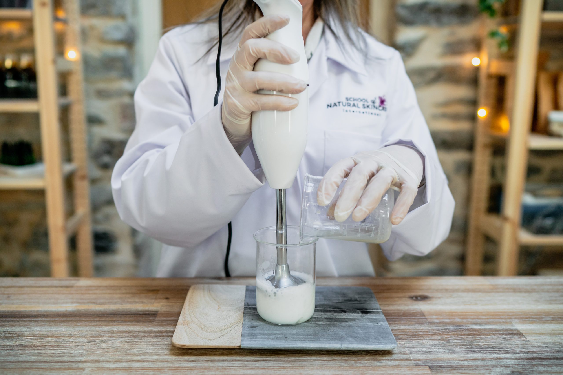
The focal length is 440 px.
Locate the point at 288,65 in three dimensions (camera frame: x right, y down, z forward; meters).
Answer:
(0.01, -0.16, 0.56)

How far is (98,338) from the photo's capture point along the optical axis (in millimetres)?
586

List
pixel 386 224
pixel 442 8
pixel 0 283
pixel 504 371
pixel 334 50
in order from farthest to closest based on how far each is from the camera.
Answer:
pixel 442 8
pixel 334 50
pixel 0 283
pixel 386 224
pixel 504 371

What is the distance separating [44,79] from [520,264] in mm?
2097

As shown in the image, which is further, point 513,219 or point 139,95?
point 513,219

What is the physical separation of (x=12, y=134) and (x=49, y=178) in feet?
1.57

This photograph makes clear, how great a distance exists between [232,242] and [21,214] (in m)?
1.53

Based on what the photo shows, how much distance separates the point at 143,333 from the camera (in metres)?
0.60

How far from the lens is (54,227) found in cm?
168

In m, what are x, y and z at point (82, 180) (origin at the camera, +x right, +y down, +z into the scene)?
(-0.84, -0.03, 1.84)

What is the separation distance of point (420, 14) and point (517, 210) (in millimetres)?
831

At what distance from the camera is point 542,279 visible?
818mm

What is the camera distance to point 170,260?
0.99 m

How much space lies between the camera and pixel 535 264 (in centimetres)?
194

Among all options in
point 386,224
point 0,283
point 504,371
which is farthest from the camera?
point 0,283

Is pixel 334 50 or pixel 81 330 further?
pixel 334 50

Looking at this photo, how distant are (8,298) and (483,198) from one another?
167cm

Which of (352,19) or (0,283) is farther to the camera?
(352,19)

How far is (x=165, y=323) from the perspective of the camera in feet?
2.08

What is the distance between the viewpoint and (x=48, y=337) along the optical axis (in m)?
0.59

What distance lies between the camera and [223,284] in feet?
2.55

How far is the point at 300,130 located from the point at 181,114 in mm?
391

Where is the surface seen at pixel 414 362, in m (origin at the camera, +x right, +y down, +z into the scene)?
(0.16, 0.22, 0.54)
